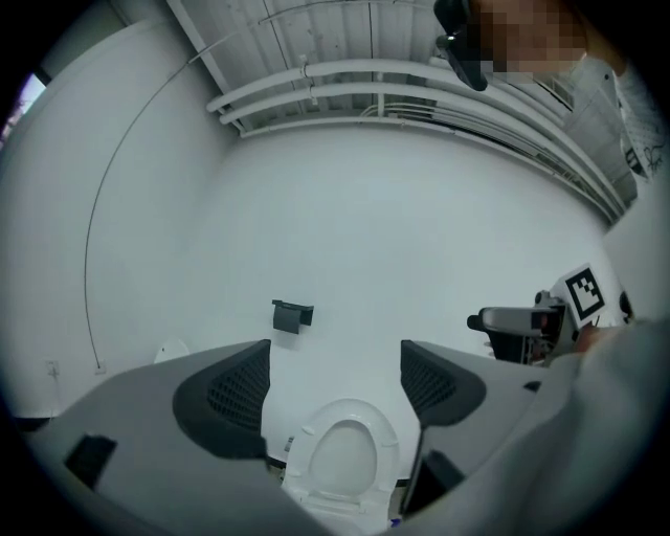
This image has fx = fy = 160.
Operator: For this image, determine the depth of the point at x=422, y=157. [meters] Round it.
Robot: Close to 0.90m.
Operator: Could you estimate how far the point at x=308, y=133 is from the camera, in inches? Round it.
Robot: 44in, roughly.
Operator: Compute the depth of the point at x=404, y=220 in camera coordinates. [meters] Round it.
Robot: I'd say 0.80m.
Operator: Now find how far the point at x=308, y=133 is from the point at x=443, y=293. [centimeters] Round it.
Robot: approx 155cm
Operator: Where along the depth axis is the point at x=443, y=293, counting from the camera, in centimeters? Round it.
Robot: I'd estimate 69cm.
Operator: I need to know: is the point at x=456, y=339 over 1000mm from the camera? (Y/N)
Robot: N
